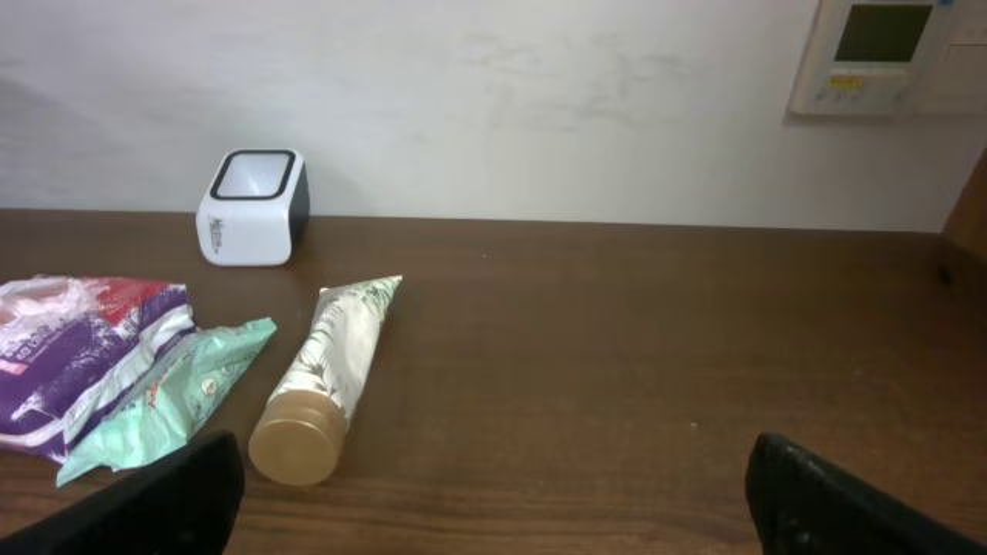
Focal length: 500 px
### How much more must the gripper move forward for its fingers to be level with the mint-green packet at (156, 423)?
About 14.7 cm

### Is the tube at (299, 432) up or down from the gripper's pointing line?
Down

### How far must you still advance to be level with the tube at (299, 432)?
About 13.6 cm

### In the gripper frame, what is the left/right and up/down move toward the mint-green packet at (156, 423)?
Left: 18.8 cm and down: 12.1 cm

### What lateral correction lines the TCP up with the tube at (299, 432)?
Left: 10.3 cm

